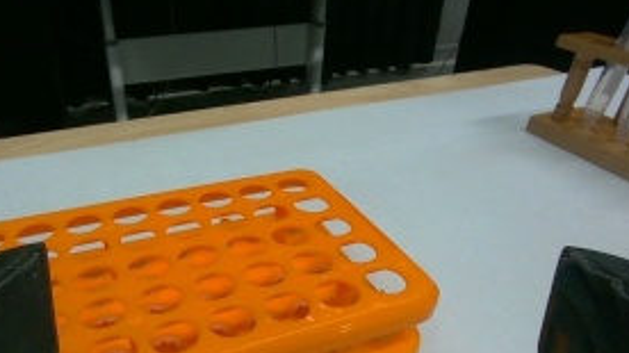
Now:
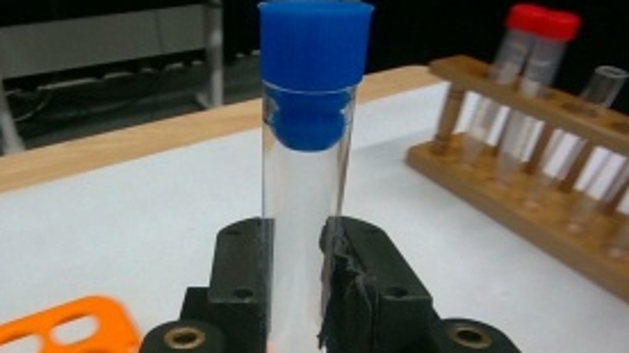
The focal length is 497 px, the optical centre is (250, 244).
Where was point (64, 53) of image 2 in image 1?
[180, 64]
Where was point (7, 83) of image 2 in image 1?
[127, 88]
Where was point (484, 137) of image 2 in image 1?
[604, 107]
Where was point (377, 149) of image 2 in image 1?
[498, 120]
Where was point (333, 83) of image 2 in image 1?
moved
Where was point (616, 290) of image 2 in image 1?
out of view
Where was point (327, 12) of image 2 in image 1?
moved
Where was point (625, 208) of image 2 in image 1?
out of view
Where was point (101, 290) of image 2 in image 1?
hidden
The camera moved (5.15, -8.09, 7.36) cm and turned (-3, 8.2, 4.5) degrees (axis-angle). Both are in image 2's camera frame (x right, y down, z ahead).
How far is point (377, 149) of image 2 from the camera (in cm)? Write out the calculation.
In image 1: (498, 120)
Lens distortion: small
With the camera's turn undone = (498, 120) rotated by (3, -8.2, -4.5) degrees = (407, 84)
Parallax in y = 84 - 149 = -65 px
Pixels from centre = 84 - 244 = -160 px
Depth = (focal length * move down - pixels from centre * move ahead) / parallax = (497 * (-8.09) - (-160) * 7.36) / (-65) = (-4020.73 - (-1177.6)) / (-65) = -2843.13 / (-65) = 43.7 cm
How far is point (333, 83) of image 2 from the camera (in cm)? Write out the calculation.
In image 1: it moved, so can't triangulate
Depth: about 6.0 cm
